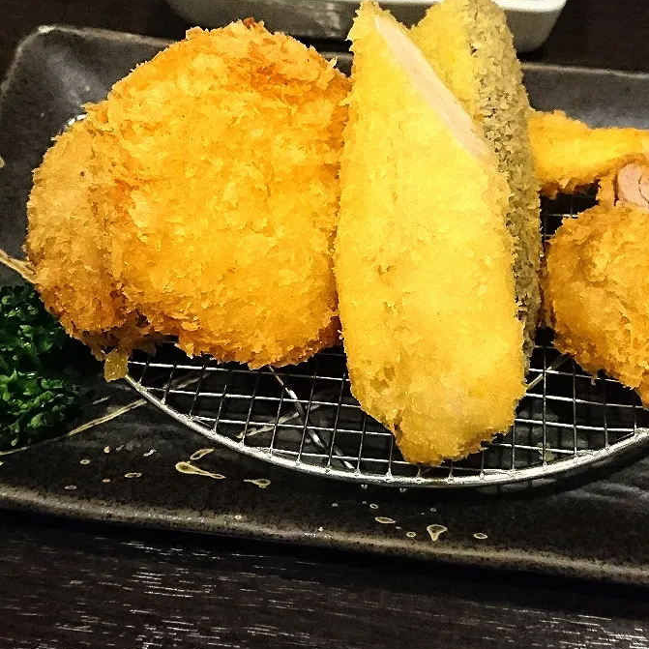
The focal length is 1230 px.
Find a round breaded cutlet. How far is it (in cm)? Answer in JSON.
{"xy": [200, 200], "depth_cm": 30.7}
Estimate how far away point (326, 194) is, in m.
0.314
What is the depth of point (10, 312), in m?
0.330
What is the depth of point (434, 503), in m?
0.308
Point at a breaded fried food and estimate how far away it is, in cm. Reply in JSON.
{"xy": [423, 256], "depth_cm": 28.3}
